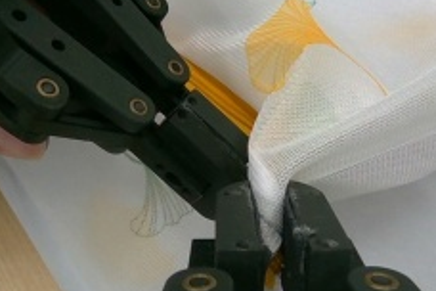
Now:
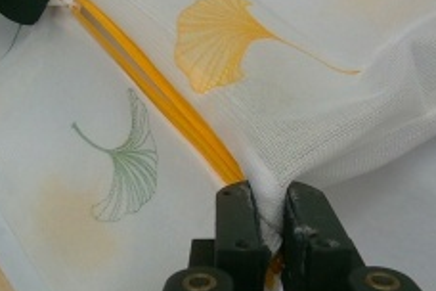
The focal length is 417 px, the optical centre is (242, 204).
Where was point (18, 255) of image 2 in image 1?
[71, 268]
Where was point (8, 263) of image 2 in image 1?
[61, 275]
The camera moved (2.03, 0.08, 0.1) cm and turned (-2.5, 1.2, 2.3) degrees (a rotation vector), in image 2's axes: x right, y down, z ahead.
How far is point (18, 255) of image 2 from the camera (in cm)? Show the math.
Match in image 1: (71, 268)
Lens distortion: small
Without the rotation = (71, 268) rotated by (2.5, -1.2, -2.3) degrees = (64, 257)
Shift in x = 64 - 18 = 46 px
Pixels from centre = 64 - 242 = -178 px
Depth = (focal length * move right - pixels from centre * move ahead) / shift = (417 * 2.03 - (-178) * 0.1) / 46 = (846.51 - (-17.8)) / 46 = 864.31 / 46 = 18.8 cm
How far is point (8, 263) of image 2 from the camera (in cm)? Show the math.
Match in image 1: (61, 275)
Lens distortion: small
Without the rotation = (61, 275) rotated by (2.5, -1.2, -2.3) degrees = (54, 264)
Shift in x = 54 - 8 = 46 px
Pixels from centre = 54 - 242 = -188 px
Depth = (focal length * move right - pixels from centre * move ahead) / shift = (417 * 2.03 - (-188) * 0.1) / 46 = (846.51 - (-18.8)) / 46 = 865.31 / 46 = 18.8 cm
